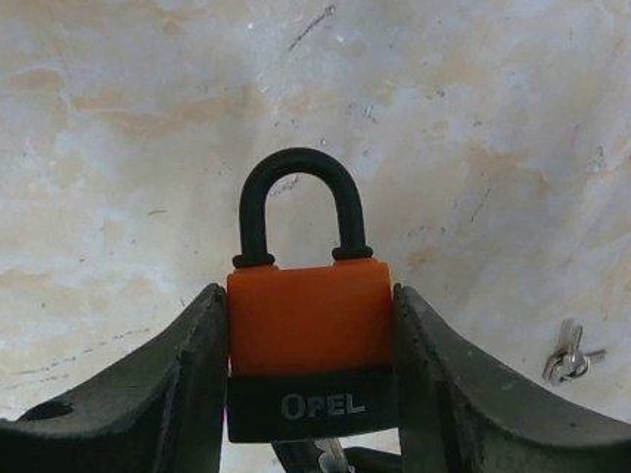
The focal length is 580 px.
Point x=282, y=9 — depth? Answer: Approx. 17.7 centimetres.
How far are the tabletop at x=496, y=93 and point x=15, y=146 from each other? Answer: Approx. 16.7 centimetres.
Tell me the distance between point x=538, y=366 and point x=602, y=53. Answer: Approx. 16.8 centimetres.
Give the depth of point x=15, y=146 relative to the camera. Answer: Approx. 17.2 centimetres.
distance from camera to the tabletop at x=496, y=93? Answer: Approx. 21.6 centimetres.
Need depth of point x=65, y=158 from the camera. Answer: Approx. 17.9 centimetres.
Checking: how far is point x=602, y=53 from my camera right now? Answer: Approx. 22.3 centimetres.
